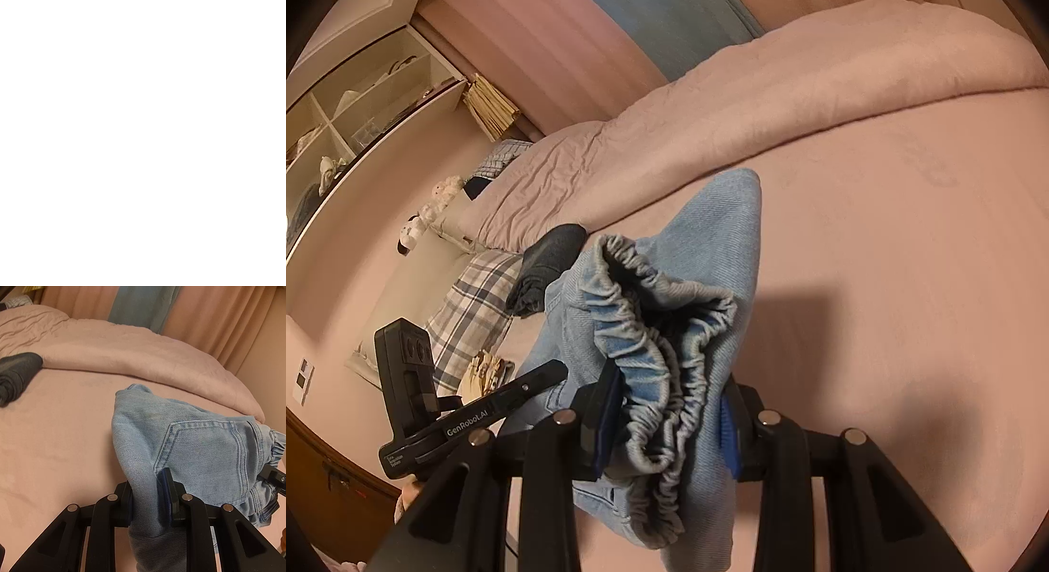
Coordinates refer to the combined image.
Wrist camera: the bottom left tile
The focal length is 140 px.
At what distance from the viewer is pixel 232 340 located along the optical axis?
902 mm

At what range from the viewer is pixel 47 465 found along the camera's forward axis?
19.3cm

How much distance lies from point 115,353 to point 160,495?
0.46 metres

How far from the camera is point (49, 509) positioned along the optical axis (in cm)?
14.4

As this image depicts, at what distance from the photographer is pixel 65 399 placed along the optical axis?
30.8 cm

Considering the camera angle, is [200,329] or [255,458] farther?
[200,329]

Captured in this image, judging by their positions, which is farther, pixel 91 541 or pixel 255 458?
pixel 255 458

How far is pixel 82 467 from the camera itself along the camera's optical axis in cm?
21.3

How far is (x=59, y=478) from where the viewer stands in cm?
18.5

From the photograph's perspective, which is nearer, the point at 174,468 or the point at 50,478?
the point at 174,468

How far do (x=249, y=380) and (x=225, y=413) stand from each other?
97.4 centimetres

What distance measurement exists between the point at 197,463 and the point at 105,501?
0.386 ft

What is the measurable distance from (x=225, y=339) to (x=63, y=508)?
1541mm

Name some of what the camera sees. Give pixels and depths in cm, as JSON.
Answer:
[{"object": "smooth pink bed sheet", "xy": [42, 440], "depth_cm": 21.9}]

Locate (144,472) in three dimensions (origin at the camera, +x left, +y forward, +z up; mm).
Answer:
(-1, 113, -38)

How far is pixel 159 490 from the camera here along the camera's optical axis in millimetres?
107

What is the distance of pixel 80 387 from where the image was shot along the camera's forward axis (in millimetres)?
354

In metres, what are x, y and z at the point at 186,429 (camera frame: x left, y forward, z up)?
(-0.050, 0.152, 0.000)
